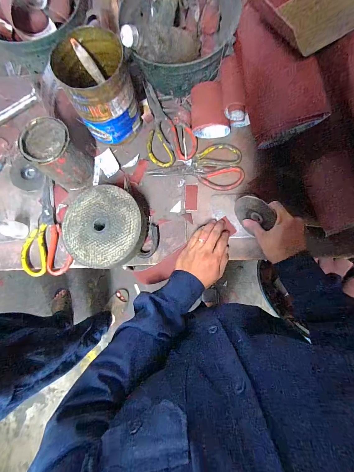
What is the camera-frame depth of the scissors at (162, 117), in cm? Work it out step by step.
Edge pixels: (149, 84), (154, 164)
Real span across the view: about 18.5 cm
Apparent span = sqrt((154 - 149)^2 + (164 - 84)^2) = 80 px
Focal length: about 230 px
Distance = focal length * real span / apparent span = 230 * 18.5 / 80 = 53.2 cm
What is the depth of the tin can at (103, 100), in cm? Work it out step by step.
Edge pixels: (71, 31), (134, 136)
Real span across the view: about 24.6 cm
Apparent span = sqrt((134 - 71)^2 + (136 - 31)^2) = 122 px
Distance = focal length * real span / apparent span = 230 * 24.6 / 122 = 46.4 cm
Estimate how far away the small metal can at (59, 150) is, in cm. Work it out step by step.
Edge pixels: (25, 127), (92, 183)
Real span across the view: about 18.0 cm
Apparent span = sqrt((92 - 25)^2 + (183 - 127)^2) = 87 px
Distance = focal length * real span / apparent span = 230 * 18.0 / 87 = 47.6 cm
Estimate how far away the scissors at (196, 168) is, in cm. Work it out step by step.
Edge pixels: (150, 170), (234, 188)
Real span across the view: about 19.2 cm
Apparent span = sqrt((234 - 150)^2 + (188 - 170)^2) = 86 px
Distance = focal length * real span / apparent span = 230 * 19.2 / 86 = 51.3 cm
